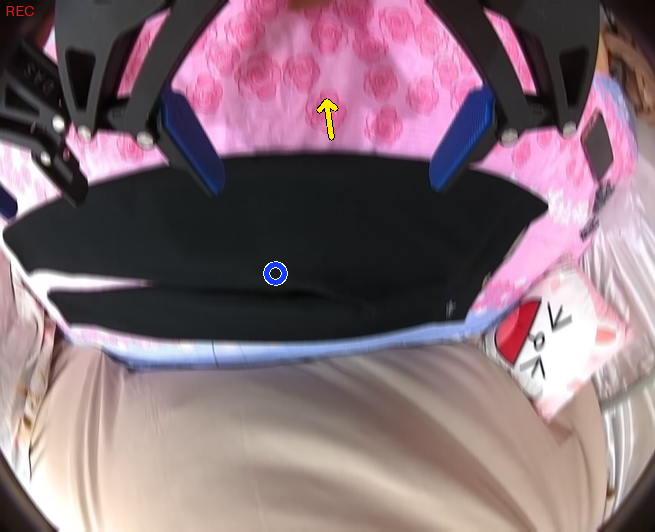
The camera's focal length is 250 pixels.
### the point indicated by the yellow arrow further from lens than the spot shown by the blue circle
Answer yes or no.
No.

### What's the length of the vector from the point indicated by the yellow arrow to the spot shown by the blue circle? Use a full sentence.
Going straight from the point indicated by the yellow arrow to the spot shown by the blue circle covers 23.0 cm.

